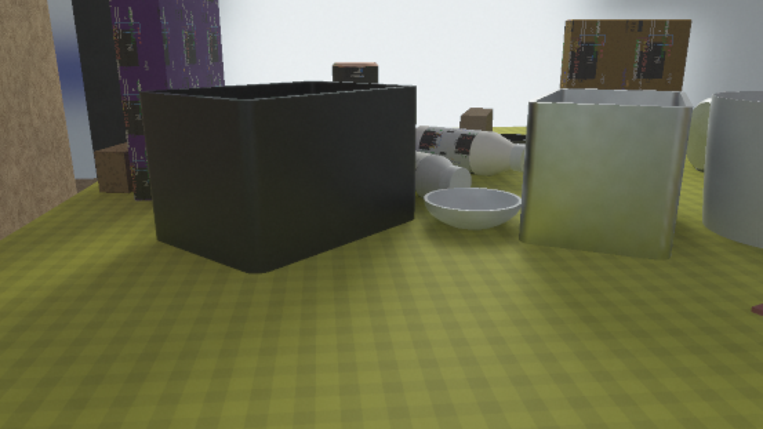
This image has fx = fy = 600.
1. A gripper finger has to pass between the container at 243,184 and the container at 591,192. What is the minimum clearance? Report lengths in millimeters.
94 mm
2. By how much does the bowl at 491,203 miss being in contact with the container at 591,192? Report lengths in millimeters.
5 mm
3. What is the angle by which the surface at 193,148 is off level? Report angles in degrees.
90°
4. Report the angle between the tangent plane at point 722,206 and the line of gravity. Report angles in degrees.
6°
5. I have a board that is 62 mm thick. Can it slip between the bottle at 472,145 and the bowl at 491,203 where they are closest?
yep
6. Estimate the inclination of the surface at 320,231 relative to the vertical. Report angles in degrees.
0°
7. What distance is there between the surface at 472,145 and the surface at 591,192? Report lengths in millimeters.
258 mm
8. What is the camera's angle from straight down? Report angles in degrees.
74°
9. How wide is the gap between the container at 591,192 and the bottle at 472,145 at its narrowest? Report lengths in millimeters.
68 mm
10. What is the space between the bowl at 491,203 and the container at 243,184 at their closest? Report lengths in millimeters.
8 mm
